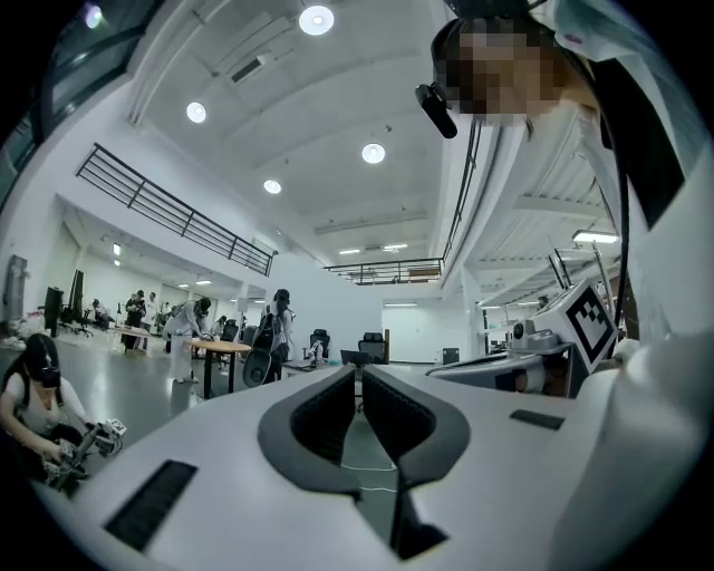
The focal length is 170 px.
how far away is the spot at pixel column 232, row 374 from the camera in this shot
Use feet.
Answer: 6.5 ft
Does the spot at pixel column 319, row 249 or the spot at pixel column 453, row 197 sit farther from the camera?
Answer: the spot at pixel column 319, row 249
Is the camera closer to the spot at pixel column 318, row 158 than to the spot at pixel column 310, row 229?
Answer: yes
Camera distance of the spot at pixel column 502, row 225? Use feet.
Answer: 5.7 ft
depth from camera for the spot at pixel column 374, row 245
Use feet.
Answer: 29.4 ft
